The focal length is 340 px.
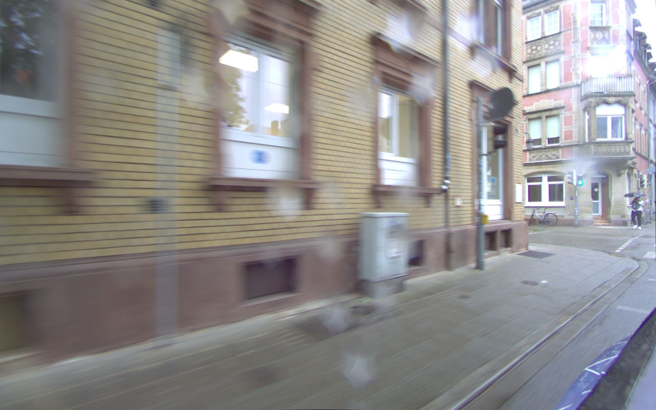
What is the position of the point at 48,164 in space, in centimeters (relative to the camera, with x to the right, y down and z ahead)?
(-248, -32, 305)

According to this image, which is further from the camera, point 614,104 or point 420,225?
point 614,104

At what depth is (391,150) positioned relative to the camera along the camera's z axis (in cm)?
633

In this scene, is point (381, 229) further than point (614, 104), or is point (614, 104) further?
point (614, 104)

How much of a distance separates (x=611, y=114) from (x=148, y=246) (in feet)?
80.0

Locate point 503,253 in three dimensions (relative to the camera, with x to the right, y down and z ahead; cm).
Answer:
(450, 127, 849)

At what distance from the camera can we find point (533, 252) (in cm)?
888

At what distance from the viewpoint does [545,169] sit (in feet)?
69.1

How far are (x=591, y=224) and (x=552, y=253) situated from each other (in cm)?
1419

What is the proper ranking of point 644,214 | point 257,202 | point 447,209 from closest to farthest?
1. point 257,202
2. point 447,209
3. point 644,214

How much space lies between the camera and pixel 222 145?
154 inches

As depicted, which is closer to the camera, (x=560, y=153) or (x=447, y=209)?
(x=447, y=209)

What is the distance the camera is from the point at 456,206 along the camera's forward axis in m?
7.23

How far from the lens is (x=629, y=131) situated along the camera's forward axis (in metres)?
19.0

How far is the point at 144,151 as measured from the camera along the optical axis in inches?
133

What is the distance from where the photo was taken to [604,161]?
1962cm

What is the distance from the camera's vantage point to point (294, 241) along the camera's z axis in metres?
4.53

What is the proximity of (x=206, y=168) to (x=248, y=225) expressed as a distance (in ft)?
2.70

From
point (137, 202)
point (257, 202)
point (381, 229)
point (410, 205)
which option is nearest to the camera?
point (137, 202)

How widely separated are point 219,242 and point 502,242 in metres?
7.26

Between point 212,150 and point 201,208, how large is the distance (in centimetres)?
65

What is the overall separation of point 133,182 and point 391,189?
12.7 feet

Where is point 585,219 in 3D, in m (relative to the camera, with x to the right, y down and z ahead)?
(15.16, 1.02, 19.67)
